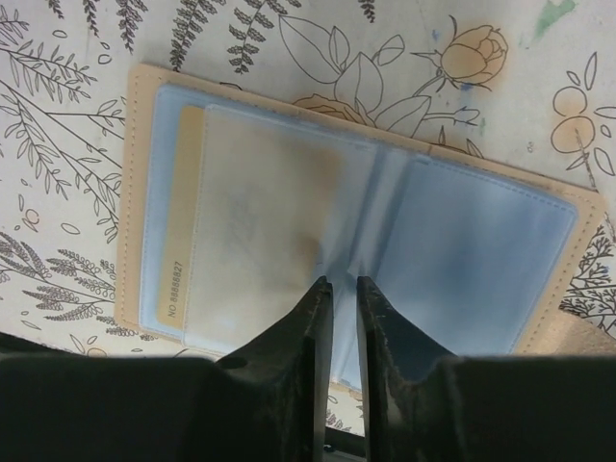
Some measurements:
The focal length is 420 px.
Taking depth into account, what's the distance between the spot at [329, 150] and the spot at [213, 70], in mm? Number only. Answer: 47
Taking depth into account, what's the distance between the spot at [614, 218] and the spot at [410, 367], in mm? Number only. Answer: 102
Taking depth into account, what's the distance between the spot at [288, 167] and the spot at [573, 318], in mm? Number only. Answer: 112
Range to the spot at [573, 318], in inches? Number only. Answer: 5.4
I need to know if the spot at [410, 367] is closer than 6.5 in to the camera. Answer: yes
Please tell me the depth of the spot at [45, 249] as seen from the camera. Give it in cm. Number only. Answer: 18.1
